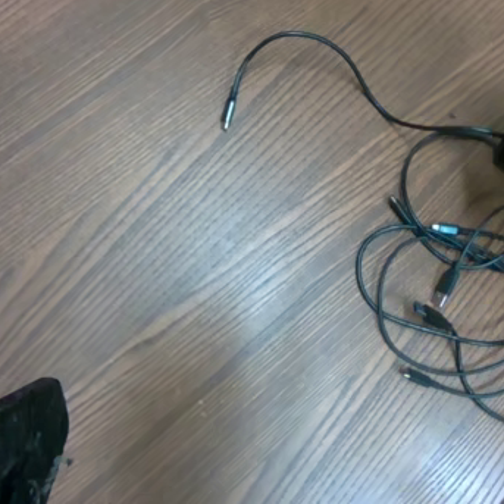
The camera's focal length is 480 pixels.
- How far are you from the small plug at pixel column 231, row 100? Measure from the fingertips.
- 43.1 cm
